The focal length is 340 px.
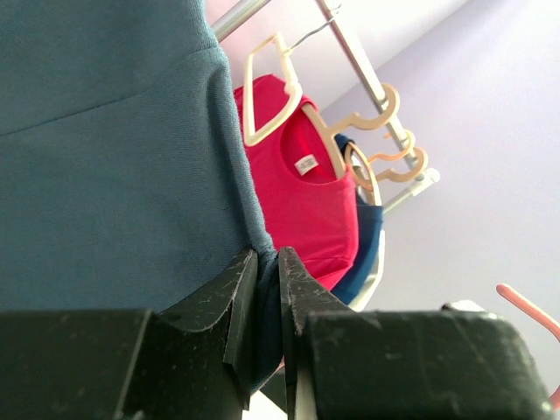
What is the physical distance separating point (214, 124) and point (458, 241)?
2.112ft

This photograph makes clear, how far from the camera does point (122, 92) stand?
0.159 meters

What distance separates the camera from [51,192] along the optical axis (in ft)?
0.548

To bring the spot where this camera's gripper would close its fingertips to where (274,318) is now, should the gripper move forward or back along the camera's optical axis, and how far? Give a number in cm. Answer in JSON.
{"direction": "back", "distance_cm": 2.3}

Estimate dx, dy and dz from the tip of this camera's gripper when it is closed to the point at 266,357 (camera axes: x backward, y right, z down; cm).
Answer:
(2.7, 0.0, 3.5)

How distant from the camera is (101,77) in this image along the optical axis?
0.162 metres

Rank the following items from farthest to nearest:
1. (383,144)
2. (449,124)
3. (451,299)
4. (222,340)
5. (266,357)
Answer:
(383,144) → (449,124) → (451,299) → (266,357) → (222,340)

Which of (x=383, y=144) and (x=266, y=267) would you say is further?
(x=383, y=144)

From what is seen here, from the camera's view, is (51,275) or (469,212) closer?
(51,275)

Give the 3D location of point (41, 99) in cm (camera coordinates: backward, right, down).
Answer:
(-16.5, -11.7, -5.6)

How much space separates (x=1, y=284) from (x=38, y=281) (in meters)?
0.018

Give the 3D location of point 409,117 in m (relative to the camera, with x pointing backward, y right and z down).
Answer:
(-0.782, 0.290, -0.223)

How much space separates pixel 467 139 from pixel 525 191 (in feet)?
0.494

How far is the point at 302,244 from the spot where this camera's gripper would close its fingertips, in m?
0.354

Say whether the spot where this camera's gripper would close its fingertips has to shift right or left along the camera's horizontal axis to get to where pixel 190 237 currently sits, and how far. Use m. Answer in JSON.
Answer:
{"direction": "left", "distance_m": 0.036}

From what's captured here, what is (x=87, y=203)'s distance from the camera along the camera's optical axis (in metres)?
0.166

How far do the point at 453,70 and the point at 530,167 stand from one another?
10.81 inches

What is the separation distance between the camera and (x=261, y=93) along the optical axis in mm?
639

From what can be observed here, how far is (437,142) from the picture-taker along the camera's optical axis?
0.734m

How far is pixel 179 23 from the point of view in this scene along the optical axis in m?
0.150

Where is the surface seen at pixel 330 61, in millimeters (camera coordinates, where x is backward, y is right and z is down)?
(-785, 110, -353)

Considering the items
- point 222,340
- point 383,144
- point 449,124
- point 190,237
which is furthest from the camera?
point 383,144

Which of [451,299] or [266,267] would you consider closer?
[266,267]

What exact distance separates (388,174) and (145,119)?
0.552 m

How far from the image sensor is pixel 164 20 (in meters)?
0.153

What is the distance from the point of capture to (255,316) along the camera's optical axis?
0.412ft

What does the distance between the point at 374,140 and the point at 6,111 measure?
0.764 metres
